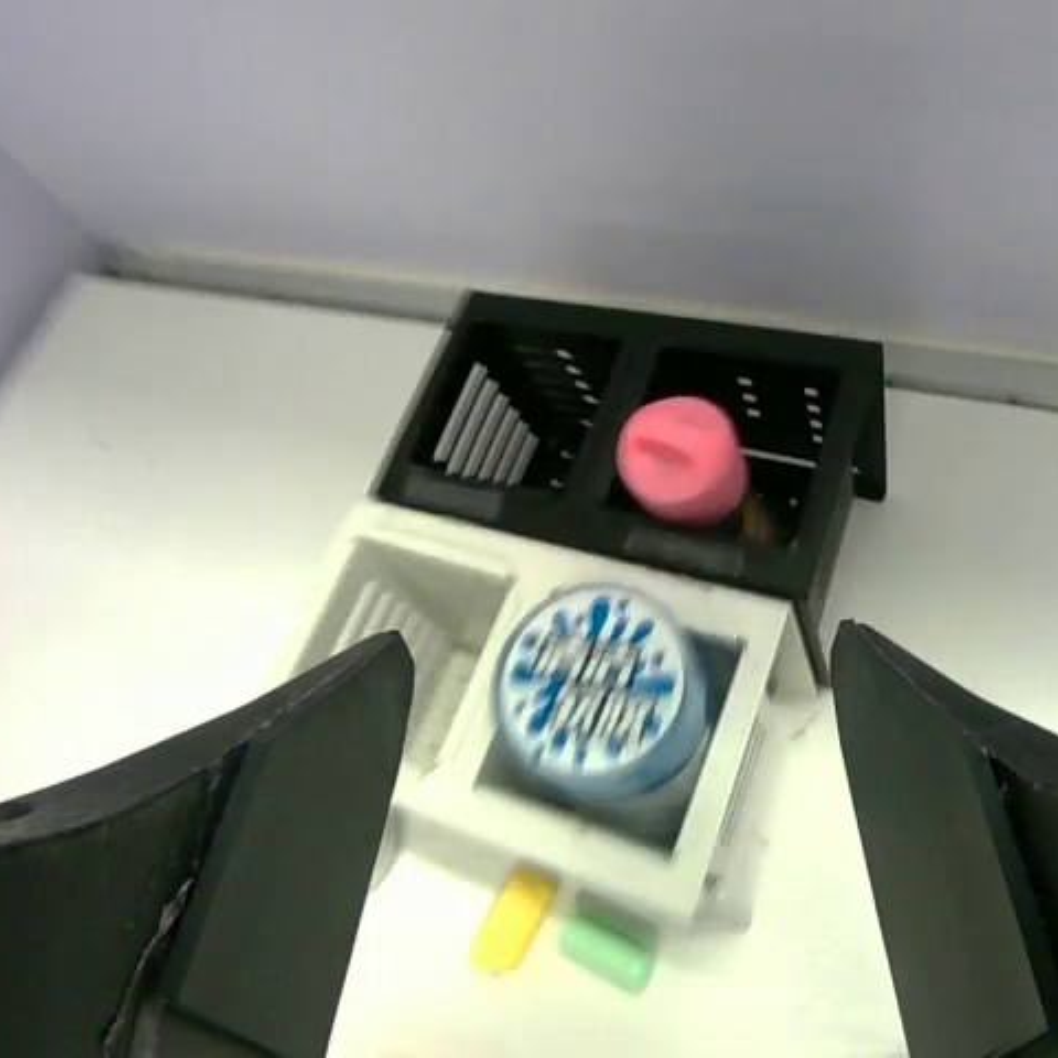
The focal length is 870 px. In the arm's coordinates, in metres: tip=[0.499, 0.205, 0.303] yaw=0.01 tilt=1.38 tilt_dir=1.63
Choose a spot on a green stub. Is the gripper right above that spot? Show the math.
Green stub: at (594, 942)
Spot straight below the gripper: (795, 869)
Offset right in the image ≈ -0.086 m
Offset up in the image ≈ -0.028 m
Image right, in the arm's axes = (cos(yaw), sin(yaw)) = (cos(0.01), sin(0.01)) = (1.000, 0.010)
Image up, in the arm's axes = (-sin(yaw), cos(yaw)) = (-0.010, 1.000)
Move = offset right × image right + offset up × image up = -0.086 × (1.000, 0.010) + (-0.028) × (-0.010, 1.000) = (-0.086, -0.029) m
Goal = tip + move = (0.499, 0.205) + (-0.086, -0.029) = (0.413, 0.176) m
Distance to move = √((-0.086)² + (-0.029)²) = 0.091 m
Lined up (within 0.02 m)? 0.091 ≥ 0.02, so no
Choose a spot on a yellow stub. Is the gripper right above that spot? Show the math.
Yellow stub: at (516, 915)
Spot straight below the gripper: (795, 869)
Offset right in the image ≈ -0.123 m
Offset up in the image ≈ -0.017 m
Image right, in the arm's axes = (cos(yaw), sin(yaw)) = (cos(0.01), sin(0.01)) = (1.000, 0.010)
Image up, in the arm's axes = (-sin(yaw), cos(yaw)) = (-0.010, 1.000)
Move = offset right × image right + offset up × image up = -0.123 × (1.000, 0.010) + (-0.017) × (-0.010, 1.000) = (-0.123, -0.018) m
Goal = tip + move = (0.499, 0.205) + (-0.123, -0.018) = (0.376, 0.187) m
Distance to move = √((-0.123)² + (-0.018)²) = 0.124 m
Lined up (within 0.02 m)? 0.124 ≥ 0.02, so no
